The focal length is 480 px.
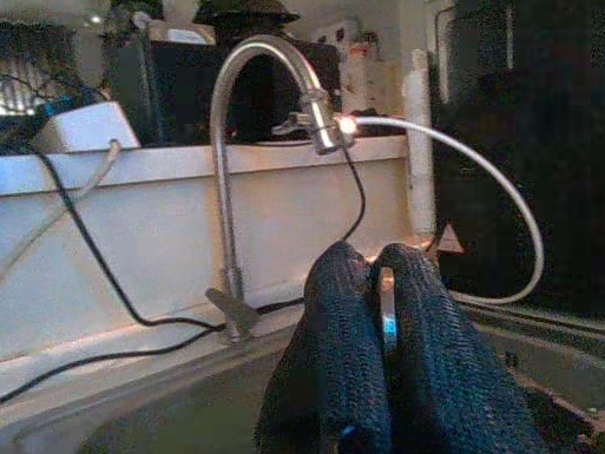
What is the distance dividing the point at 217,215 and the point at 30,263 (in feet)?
0.702

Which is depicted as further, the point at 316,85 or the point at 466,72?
the point at 466,72

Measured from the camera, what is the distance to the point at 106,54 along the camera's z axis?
0.739 meters

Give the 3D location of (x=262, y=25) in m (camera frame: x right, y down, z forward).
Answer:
(-0.062, -0.318, 0.764)

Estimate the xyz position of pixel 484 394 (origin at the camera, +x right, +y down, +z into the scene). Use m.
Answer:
(0.023, 0.021, 0.059)

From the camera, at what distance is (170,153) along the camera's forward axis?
552 mm

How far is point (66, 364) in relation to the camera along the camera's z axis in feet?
1.688

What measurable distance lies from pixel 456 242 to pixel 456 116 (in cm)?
17.9

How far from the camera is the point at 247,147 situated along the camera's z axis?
61.2cm

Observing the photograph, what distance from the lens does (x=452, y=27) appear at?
63.0 centimetres

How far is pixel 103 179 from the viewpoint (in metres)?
0.510

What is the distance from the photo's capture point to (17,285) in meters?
0.486

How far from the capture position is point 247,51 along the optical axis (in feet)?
1.596

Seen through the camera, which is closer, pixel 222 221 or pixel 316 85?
pixel 316 85

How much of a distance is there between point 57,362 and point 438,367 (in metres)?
0.540

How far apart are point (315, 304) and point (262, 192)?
23.30 inches

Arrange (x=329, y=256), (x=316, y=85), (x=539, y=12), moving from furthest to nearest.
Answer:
(x=539, y=12), (x=316, y=85), (x=329, y=256)

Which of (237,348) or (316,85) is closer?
(316,85)

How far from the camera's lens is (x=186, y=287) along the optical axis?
603mm

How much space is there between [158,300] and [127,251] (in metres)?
0.071

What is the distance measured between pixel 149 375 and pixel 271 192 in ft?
0.939

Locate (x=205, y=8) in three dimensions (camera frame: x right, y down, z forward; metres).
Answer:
(-0.150, -0.339, 0.758)

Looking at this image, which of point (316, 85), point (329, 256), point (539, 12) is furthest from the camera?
point (539, 12)
